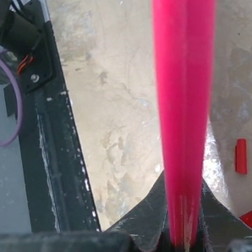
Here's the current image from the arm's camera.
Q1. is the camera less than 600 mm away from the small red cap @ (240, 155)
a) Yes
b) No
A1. a) Yes

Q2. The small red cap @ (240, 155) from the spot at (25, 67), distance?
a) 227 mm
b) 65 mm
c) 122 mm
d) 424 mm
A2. d) 424 mm

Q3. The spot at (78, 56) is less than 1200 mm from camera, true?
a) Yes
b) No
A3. a) Yes

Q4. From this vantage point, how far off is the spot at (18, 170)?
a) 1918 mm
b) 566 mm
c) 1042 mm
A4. b) 566 mm

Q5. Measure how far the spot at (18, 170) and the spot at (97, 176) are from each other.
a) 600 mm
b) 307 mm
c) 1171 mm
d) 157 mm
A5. d) 157 mm

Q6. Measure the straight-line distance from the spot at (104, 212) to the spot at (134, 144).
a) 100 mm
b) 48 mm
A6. a) 100 mm

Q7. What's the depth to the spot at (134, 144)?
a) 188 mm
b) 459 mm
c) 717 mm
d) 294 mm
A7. b) 459 mm

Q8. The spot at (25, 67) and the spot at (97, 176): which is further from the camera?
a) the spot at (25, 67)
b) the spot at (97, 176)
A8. a) the spot at (25, 67)

